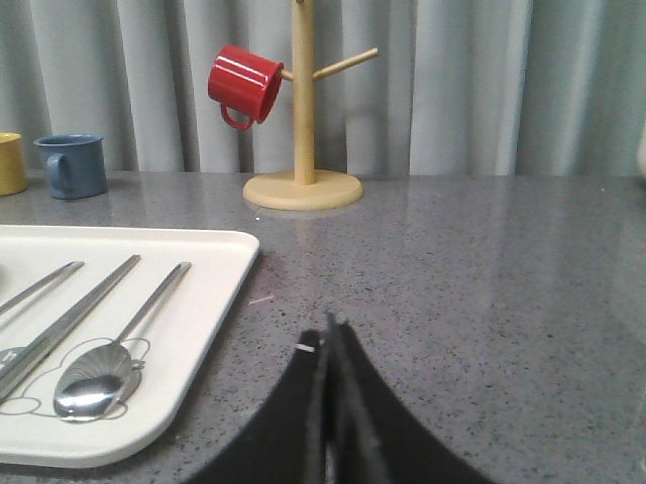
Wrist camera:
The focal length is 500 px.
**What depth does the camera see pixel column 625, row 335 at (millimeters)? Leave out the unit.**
315

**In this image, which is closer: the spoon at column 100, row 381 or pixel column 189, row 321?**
spoon at column 100, row 381

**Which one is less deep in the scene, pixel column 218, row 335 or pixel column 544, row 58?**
pixel column 218, row 335

